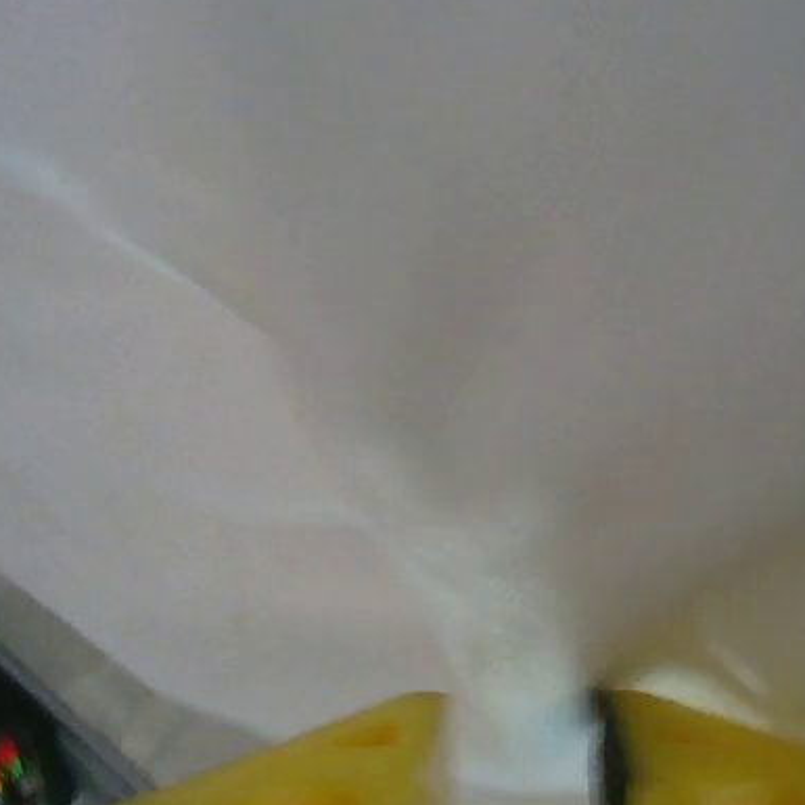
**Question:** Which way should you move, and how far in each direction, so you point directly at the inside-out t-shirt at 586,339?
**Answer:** 0.7 cm right / 3.7 cm up

